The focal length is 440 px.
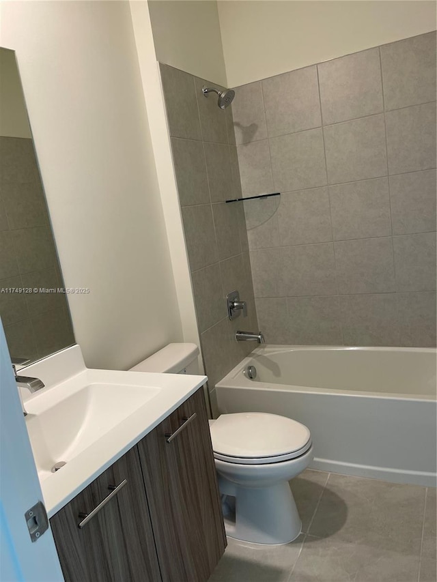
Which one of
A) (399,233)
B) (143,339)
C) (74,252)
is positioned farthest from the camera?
(399,233)

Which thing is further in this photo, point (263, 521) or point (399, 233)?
point (399, 233)

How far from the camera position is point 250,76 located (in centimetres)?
265

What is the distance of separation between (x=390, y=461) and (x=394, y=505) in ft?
0.69

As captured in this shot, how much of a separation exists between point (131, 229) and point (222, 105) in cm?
91

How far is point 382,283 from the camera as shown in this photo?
2574 millimetres

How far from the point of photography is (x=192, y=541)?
1.38 metres

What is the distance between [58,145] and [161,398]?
102cm

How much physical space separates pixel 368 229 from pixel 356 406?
3.37ft

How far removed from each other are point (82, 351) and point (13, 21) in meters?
1.17

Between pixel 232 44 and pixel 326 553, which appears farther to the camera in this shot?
pixel 232 44

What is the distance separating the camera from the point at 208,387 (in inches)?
92.3

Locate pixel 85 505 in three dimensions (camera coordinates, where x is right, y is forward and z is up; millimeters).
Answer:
(-295, 971, -475)

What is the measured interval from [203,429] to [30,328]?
0.68 meters

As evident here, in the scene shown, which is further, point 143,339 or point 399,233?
point 399,233

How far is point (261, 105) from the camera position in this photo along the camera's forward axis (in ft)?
8.73

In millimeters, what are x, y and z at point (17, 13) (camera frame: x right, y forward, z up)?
(-677, 1481, 935)

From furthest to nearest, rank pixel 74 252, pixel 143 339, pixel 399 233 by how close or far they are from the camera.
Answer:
pixel 399 233
pixel 143 339
pixel 74 252

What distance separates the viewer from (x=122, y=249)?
1.94m

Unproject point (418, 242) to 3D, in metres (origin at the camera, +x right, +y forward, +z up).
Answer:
(1.11, 2.44, 0.27)

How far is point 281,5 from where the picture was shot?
8.09 ft

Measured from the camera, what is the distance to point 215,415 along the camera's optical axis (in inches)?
94.0

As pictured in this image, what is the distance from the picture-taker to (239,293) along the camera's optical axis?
272 cm
